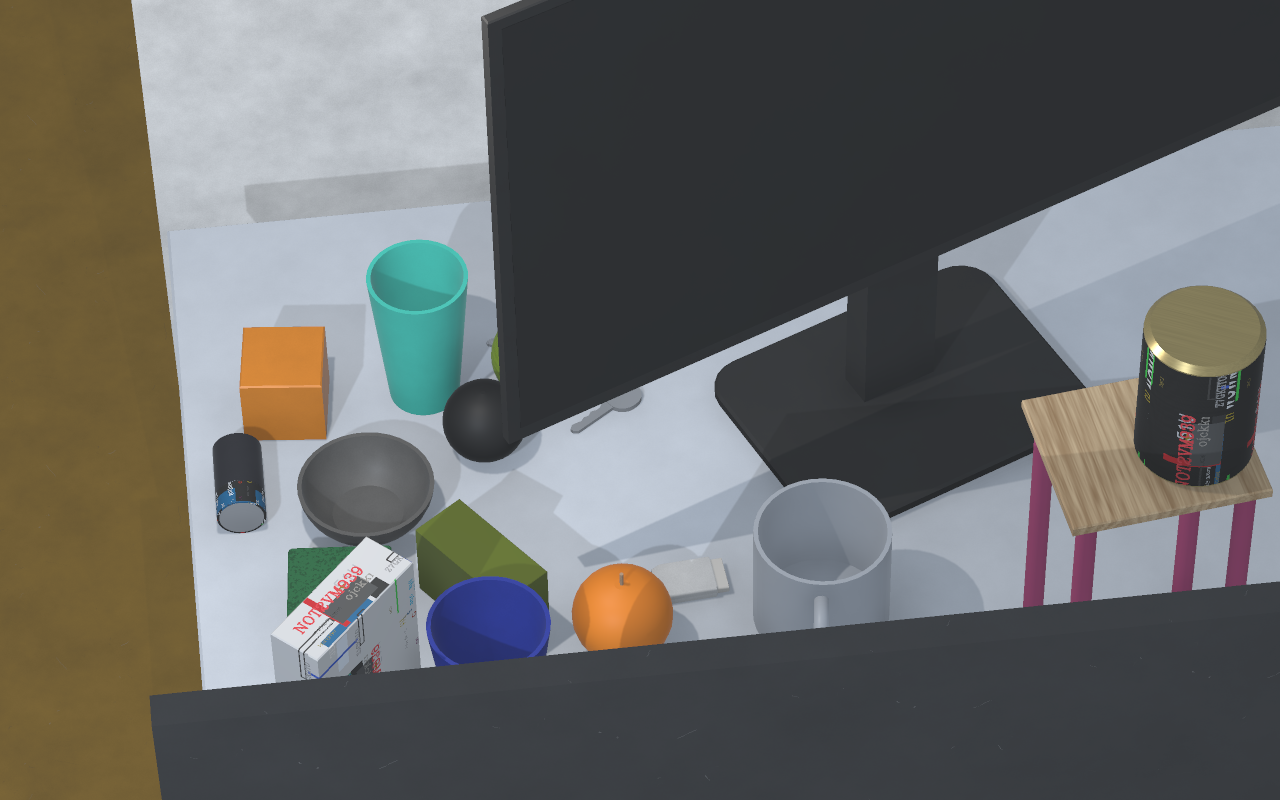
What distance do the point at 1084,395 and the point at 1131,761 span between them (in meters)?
0.519

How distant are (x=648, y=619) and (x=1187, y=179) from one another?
1.908ft

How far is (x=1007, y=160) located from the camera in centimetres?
333.7

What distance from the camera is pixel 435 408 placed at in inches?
136.30

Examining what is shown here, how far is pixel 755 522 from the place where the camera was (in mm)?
3290

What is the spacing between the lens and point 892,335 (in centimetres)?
342.0

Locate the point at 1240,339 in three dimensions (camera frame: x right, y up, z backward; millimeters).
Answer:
(361, 36, -3059)

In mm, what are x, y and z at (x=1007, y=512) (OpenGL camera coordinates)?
(245, -75, -3401)

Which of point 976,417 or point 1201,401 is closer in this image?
point 1201,401

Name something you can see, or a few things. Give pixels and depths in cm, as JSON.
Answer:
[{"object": "key", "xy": [614, 405], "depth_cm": 346.4}, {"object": "can", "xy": [1199, 385], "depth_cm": 305.2}]

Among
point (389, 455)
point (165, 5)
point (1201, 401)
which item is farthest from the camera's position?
point (165, 5)

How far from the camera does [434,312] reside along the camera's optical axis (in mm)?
3377

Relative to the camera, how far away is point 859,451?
11.239 ft

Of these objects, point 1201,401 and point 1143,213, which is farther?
point 1143,213

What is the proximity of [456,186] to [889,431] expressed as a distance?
513mm

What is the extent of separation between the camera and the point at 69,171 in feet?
16.082

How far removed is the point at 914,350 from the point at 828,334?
78 millimetres

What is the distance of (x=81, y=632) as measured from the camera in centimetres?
452.3
